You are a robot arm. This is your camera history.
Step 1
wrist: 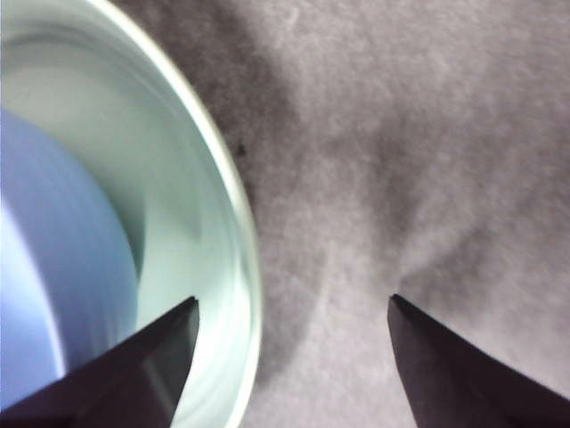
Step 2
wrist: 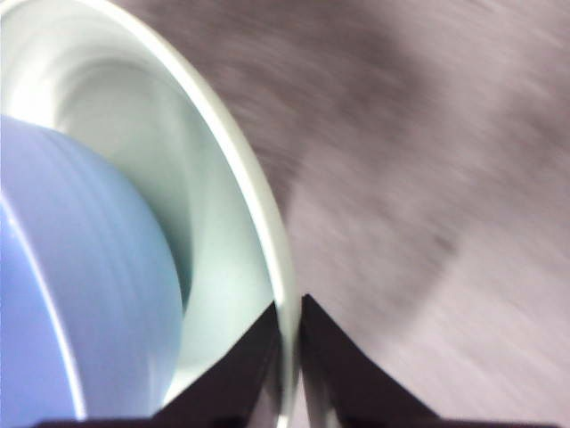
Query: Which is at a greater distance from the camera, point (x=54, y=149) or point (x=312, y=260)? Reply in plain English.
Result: Point (x=312, y=260), it's more distant.
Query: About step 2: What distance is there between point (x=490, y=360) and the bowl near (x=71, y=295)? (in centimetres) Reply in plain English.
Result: They're about 14.3 cm apart.
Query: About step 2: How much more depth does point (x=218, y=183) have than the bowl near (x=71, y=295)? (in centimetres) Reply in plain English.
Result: The gap is 3.8 cm.
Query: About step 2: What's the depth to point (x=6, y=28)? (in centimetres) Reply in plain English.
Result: It's roughly 13.6 cm from the lens.
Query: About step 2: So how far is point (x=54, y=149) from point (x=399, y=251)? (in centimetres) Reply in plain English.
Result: Estimated: 12.3 cm.
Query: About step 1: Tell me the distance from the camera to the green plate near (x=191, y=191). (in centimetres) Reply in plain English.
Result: Somewhere near 14.4 cm.
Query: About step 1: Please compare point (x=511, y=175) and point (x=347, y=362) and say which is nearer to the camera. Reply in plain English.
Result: The closer one is point (x=511, y=175).
